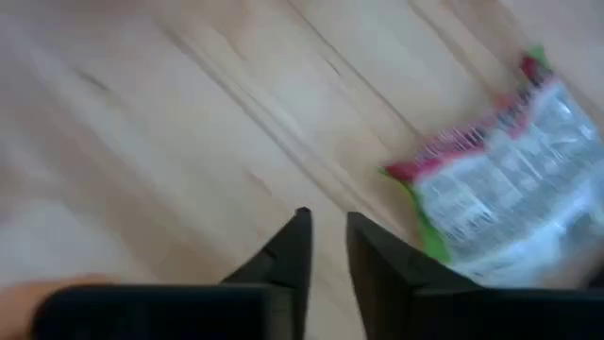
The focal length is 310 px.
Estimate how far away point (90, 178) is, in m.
0.195
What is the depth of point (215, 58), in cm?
20.4
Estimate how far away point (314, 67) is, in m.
0.208
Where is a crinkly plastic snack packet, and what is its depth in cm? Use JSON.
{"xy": [499, 204], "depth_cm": 18.0}
